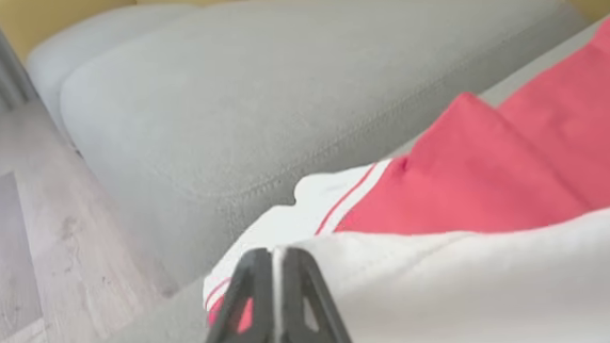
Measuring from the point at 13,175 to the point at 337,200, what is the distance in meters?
1.990

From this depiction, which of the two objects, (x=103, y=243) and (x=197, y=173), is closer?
(x=197, y=173)

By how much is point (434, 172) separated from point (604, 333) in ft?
0.526

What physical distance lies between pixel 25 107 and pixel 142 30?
197.1cm

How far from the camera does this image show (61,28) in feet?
7.856

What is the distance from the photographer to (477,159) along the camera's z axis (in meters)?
0.267

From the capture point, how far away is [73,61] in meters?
1.487

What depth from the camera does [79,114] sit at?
1.046 m

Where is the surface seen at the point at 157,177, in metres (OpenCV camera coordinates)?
(-0.170, 0.007, 0.592)

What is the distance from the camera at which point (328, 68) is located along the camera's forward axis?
608 millimetres

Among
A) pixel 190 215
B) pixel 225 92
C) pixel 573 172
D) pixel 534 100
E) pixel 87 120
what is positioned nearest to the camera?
pixel 573 172

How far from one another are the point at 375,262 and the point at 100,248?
118.9cm

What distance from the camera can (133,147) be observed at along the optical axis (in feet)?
2.252

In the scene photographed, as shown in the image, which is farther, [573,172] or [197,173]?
[197,173]

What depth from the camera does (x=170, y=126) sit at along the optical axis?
25.63 inches

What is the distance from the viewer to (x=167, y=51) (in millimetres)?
977

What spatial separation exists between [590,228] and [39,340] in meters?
1.040

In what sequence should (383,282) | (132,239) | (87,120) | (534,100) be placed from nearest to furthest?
1. (383,282)
2. (534,100)
3. (87,120)
4. (132,239)

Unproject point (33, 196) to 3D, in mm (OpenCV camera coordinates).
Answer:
(-889, 80, 1651)

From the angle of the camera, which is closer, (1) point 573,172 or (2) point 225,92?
(1) point 573,172

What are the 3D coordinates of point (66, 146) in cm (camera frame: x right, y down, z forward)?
(-94.8, -10.1, 203.4)

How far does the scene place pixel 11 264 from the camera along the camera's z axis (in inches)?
50.05

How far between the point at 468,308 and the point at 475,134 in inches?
6.13
